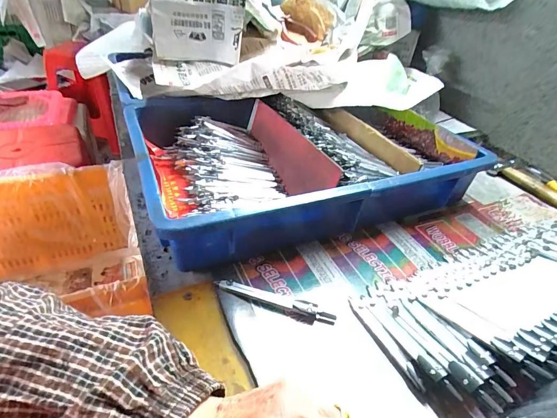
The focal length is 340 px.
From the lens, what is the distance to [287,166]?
465 mm

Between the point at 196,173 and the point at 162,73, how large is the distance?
8.33 inches

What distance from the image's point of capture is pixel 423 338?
0.284 meters

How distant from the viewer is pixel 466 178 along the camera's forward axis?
0.428 m

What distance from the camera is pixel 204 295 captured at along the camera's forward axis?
12.61 inches

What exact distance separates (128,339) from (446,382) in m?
0.234

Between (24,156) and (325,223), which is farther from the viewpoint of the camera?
(24,156)

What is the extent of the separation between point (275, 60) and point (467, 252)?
1.270 ft

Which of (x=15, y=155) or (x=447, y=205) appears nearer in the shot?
(x=447, y=205)

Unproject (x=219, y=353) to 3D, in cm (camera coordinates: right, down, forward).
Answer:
(-4.8, 11.8, 27.6)

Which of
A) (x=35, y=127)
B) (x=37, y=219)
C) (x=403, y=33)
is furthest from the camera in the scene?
(x=35, y=127)

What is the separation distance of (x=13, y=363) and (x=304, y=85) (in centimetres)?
42.9

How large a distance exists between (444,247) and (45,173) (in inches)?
28.19

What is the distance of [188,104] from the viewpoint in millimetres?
516

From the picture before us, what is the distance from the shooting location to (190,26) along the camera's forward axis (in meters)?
0.524

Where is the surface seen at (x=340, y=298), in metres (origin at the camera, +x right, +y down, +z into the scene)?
(0.060, 0.087, 0.328)

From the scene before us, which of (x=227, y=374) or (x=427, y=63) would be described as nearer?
(x=227, y=374)

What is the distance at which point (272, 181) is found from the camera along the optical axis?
456mm

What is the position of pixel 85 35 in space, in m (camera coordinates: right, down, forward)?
(-1.139, -1.025, 1.999)

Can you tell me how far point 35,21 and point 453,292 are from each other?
104.70 inches

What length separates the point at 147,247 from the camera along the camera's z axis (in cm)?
36.7

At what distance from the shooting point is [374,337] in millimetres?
303

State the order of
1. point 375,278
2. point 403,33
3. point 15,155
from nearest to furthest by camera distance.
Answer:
1. point 375,278
2. point 403,33
3. point 15,155
